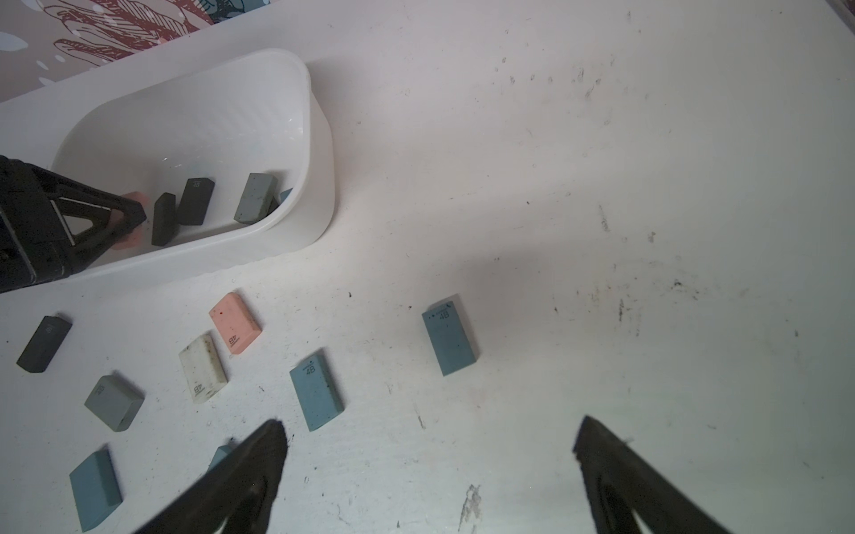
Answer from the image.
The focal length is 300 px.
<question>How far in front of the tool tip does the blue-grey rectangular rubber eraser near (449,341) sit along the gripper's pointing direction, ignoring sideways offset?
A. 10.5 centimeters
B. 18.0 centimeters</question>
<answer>A. 10.5 centimeters</answer>
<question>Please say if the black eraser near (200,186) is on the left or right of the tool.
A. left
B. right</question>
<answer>A. left</answer>
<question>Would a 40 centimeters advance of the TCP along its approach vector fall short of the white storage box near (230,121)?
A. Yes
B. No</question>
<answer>B. No</answer>
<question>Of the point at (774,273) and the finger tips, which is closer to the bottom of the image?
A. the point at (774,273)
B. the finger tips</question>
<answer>B. the finger tips</answer>
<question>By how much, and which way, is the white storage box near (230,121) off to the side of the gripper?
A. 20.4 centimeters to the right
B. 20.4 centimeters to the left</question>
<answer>B. 20.4 centimeters to the left</answer>
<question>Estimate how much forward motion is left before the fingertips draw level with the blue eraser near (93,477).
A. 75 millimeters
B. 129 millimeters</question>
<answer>A. 75 millimeters</answer>
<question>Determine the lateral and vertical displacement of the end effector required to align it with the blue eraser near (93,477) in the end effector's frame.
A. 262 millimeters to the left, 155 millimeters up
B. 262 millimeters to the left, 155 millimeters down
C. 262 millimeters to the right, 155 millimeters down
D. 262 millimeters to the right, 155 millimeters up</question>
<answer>B. 262 millimeters to the left, 155 millimeters down</answer>
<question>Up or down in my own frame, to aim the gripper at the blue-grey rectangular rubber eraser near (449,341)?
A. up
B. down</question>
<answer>B. down</answer>
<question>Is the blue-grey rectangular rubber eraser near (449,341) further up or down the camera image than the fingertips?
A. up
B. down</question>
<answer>A. up</answer>
